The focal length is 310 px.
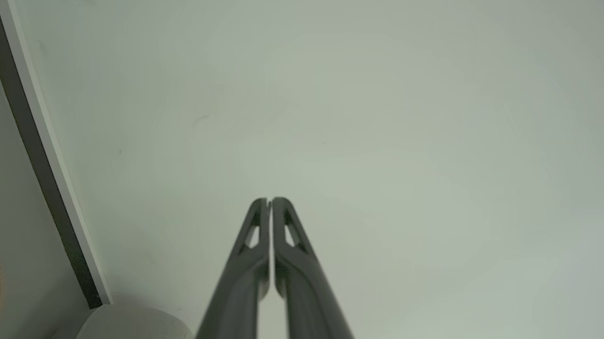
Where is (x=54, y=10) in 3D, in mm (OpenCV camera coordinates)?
(-434, -282, 494)

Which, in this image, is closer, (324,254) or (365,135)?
(365,135)

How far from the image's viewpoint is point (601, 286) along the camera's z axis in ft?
2.87

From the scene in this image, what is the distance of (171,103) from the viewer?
586 millimetres

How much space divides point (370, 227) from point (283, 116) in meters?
0.34

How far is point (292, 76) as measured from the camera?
0.58 m

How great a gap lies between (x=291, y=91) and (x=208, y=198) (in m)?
0.30

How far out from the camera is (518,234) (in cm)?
77.8

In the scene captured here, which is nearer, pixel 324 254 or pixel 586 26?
pixel 586 26

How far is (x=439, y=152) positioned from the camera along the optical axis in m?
0.68

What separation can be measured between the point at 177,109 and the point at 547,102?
71.3cm

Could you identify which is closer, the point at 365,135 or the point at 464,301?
the point at 365,135

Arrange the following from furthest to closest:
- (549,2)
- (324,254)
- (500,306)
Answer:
(500,306), (324,254), (549,2)

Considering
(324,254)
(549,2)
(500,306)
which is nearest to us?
(549,2)

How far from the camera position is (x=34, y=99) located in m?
0.55

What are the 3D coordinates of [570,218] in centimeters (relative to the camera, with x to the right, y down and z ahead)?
(61.4, 11.3, 76.4)

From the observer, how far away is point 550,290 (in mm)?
866

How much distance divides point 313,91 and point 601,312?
3.461 feet

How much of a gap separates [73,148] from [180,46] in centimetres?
33.1

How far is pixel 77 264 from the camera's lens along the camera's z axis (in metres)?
0.73

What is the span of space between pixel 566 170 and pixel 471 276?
1.071 ft

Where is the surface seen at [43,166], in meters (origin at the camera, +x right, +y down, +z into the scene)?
(-0.566, -0.007, 0.609)

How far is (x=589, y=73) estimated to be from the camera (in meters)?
0.62
